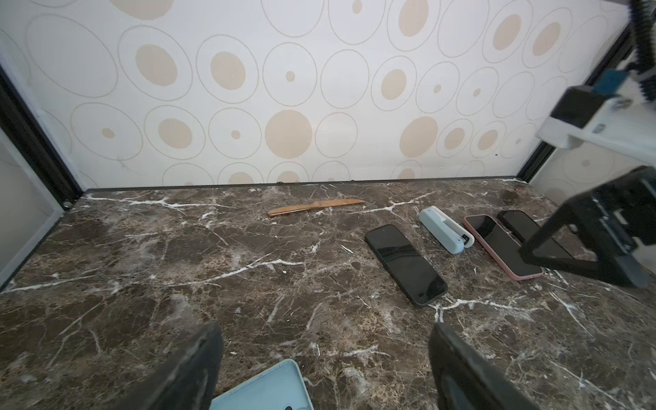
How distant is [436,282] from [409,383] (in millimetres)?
154

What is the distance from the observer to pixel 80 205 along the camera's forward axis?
0.416 m

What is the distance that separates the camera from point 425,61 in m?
0.484

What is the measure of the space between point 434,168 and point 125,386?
735mm

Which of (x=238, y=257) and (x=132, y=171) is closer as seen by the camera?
(x=238, y=257)

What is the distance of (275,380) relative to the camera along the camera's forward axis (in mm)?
262

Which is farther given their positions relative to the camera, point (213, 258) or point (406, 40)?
point (406, 40)

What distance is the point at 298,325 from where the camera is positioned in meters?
0.311

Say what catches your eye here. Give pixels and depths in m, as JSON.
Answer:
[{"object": "blue phone case", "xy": [262, 387], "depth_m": 0.257}]

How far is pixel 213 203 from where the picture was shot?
0.462 meters

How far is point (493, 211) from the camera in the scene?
56.0 centimetres

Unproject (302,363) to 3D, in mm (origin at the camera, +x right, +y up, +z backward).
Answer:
(-27, -181, -280)

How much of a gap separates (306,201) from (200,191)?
0.224 metres

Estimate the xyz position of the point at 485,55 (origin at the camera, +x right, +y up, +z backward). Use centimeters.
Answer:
(35.2, 30.6, -50.1)

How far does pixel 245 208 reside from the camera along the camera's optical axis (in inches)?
18.18

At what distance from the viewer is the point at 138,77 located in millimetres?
389

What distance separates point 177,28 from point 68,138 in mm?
280

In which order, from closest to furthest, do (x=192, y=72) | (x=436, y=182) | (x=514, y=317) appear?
(x=514, y=317)
(x=192, y=72)
(x=436, y=182)
